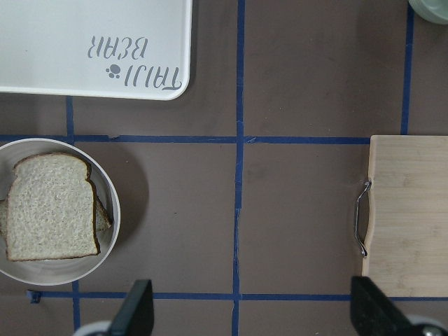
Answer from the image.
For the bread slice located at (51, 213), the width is 11 centimeters.
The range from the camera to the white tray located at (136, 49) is 45 centimeters.
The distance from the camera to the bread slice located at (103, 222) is 46 centimeters.
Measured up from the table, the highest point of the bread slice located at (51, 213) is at 5 centimeters.
